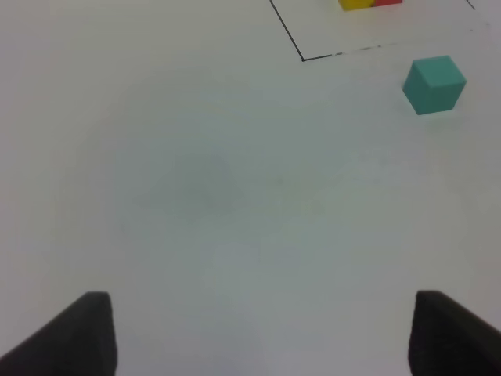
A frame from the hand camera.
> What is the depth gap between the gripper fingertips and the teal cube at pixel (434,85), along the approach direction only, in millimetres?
About 360 mm, forward only.
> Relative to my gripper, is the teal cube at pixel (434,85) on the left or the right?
Right.
